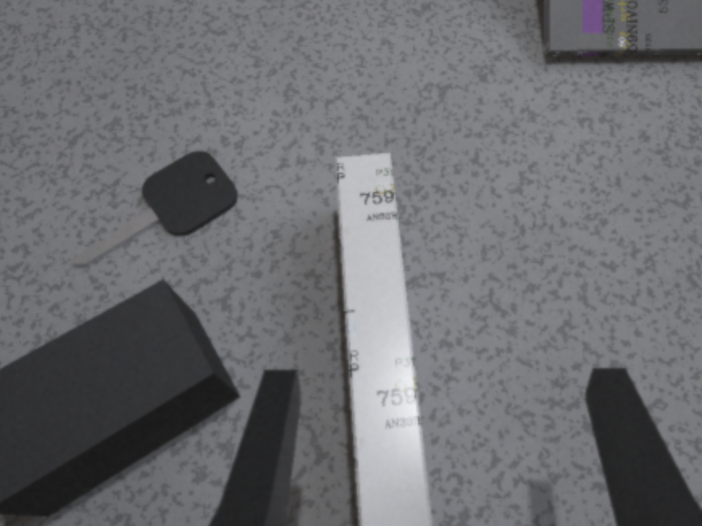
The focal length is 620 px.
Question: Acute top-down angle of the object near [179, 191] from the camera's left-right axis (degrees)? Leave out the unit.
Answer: 36

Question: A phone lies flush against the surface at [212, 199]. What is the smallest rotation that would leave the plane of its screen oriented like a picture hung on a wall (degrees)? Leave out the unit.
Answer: 90

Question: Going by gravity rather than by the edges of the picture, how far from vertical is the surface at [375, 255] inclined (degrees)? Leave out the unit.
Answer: 90

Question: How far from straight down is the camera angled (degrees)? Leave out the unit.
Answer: 24

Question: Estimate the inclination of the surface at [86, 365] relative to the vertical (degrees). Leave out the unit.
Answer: 90

